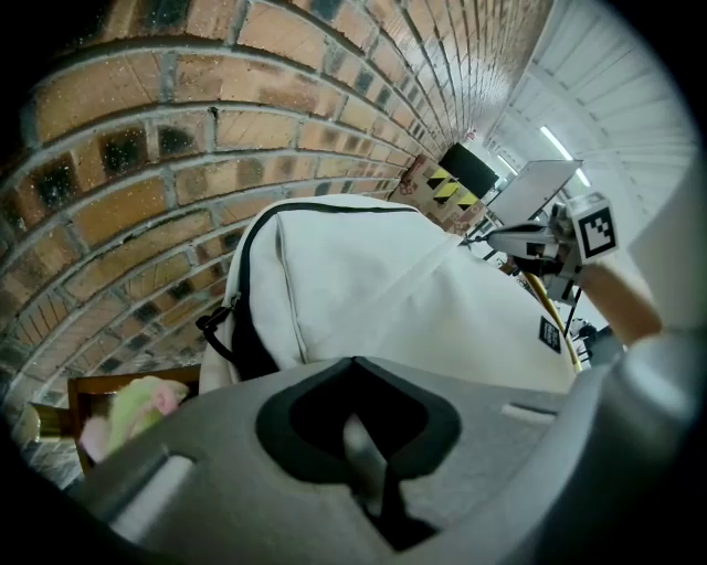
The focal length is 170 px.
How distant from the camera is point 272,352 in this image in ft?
0.326

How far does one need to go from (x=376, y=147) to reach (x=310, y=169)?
0.219 m

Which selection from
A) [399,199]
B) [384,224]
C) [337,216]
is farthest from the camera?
[399,199]

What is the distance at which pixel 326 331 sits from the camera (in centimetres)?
11.7

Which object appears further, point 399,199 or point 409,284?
point 399,199

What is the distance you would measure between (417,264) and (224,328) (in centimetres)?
17.4

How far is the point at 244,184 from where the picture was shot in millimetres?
200

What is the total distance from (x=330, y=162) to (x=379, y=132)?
6.37 inches

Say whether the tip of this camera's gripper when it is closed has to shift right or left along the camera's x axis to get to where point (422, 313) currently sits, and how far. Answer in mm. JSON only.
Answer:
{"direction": "right", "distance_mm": 52}

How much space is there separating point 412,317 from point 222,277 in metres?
0.360

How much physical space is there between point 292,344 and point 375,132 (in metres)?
0.455

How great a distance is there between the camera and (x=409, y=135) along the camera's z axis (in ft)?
1.409

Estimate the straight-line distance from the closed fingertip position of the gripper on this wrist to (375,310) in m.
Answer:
0.037

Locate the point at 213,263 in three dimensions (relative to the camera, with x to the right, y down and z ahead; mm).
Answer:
(-252, -29, 252)

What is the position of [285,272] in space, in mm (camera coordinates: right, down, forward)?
(-51, -5, 123)

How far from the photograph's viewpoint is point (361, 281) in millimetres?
140

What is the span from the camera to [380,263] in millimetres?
153

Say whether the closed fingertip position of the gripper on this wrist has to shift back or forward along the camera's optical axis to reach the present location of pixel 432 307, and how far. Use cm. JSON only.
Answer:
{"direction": "forward", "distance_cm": 2.9}

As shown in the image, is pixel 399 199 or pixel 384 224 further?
pixel 399 199

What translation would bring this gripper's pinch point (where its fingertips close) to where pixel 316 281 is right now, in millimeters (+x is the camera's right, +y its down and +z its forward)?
(-36, -51, 19)

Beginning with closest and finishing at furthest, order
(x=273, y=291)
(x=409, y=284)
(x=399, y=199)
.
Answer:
(x=273, y=291)
(x=409, y=284)
(x=399, y=199)

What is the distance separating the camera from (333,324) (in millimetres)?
120

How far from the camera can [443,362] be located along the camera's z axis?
0.117 meters

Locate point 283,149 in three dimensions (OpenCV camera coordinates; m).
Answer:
(-0.103, -0.196, 0.203)

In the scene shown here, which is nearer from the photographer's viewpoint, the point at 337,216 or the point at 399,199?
the point at 337,216

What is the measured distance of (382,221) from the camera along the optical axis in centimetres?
20.0

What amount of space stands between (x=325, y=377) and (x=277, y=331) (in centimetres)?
4.8
